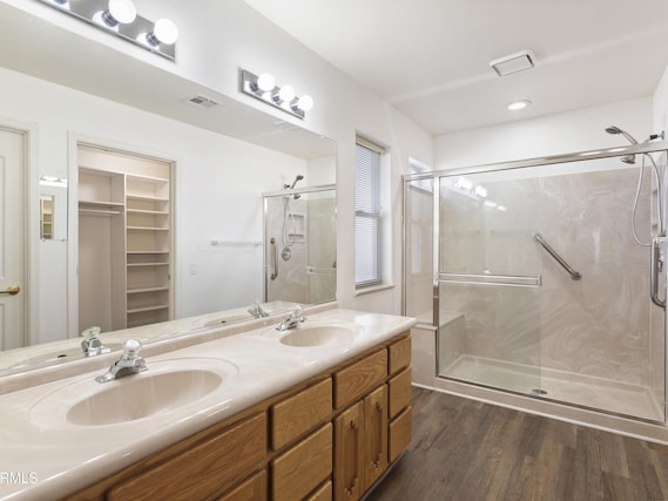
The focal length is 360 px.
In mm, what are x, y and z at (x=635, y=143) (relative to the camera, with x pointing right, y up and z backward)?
(2052, 727, -2463)

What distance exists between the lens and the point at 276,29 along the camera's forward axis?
76.4 inches

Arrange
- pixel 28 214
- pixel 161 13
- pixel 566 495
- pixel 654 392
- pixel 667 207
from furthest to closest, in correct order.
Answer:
pixel 654 392
pixel 667 207
pixel 566 495
pixel 161 13
pixel 28 214

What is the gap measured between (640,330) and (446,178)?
194 cm

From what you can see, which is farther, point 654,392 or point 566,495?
point 654,392

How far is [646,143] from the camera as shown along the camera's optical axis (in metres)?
2.26

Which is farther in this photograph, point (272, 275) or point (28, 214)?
point (272, 275)

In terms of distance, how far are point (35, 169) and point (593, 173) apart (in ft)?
12.0

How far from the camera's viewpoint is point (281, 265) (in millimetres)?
1985

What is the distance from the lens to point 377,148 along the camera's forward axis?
2.97 meters

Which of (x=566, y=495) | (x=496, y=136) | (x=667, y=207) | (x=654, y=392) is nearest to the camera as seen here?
(x=566, y=495)

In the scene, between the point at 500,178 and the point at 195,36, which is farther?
the point at 500,178

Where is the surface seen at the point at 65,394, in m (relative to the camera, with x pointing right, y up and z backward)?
(-0.74, -0.40, -0.96)

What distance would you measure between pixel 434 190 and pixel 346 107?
1.11 m

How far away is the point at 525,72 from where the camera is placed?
2453 millimetres

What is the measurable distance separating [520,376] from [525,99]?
2302mm

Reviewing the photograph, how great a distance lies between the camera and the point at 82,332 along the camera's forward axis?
119 centimetres

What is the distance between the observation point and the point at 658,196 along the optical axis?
2350 mm

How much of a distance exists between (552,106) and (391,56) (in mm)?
1677

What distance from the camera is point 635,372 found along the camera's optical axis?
9.45ft

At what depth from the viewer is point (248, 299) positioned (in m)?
1.80

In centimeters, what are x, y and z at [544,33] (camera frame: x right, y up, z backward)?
(117, 121, -201)

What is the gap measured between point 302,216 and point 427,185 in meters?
1.56
